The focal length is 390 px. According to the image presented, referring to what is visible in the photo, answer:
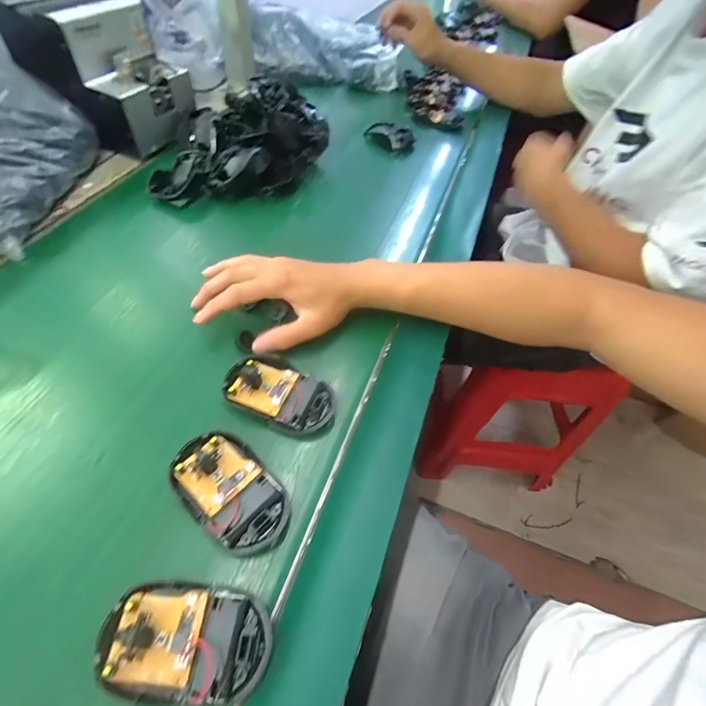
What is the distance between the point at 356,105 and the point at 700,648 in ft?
3.053

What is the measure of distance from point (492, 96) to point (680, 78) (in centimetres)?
36.7

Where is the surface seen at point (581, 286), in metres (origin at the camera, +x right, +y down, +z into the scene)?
(0.205, -0.059, 0.348)

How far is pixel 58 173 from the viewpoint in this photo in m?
0.452

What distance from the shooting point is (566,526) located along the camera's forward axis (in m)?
1.058

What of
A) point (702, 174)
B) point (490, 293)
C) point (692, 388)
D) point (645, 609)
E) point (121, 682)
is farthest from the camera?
point (645, 609)

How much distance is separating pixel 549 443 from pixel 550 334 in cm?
94.2

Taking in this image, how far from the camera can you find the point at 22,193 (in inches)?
16.56

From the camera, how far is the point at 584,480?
1.165 meters

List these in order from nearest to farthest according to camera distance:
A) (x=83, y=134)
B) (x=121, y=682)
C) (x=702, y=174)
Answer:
1. (x=121, y=682)
2. (x=702, y=174)
3. (x=83, y=134)

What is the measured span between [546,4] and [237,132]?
1.400 m

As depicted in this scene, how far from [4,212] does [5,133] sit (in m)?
0.099

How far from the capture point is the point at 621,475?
1.151 m

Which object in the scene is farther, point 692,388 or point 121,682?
point 692,388

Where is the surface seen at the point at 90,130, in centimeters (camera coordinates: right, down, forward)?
(-34.3, -29.1, 50.9)

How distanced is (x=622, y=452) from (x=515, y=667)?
1042mm

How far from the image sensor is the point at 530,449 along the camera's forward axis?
955 millimetres

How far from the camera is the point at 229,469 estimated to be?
292 mm

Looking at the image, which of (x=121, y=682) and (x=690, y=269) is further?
(x=690, y=269)

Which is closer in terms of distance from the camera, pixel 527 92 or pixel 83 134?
pixel 83 134

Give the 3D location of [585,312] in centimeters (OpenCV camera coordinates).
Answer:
(20.5, -3.6, 34.3)

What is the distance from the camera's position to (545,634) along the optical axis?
0.363 meters

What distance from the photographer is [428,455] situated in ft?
3.707
